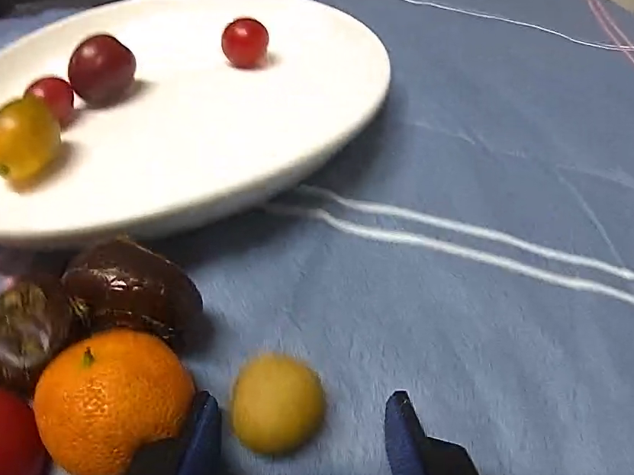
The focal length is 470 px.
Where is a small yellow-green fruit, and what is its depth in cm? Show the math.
Position in the image: (276, 393)
Endpoints: (278, 354), (278, 455)
Apparent size = 455 − 354 = 101 px
True size ≈ 2.7 cm
Depth = focal length × true size / apparent size = 470 × 2.7 / 101 = 12.6 cm
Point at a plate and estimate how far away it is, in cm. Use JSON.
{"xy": [204, 139], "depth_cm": 21.3}
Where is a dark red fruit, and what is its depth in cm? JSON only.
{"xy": [102, 66], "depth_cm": 21.4}
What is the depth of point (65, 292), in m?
0.130
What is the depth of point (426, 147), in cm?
21.6
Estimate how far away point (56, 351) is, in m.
0.129
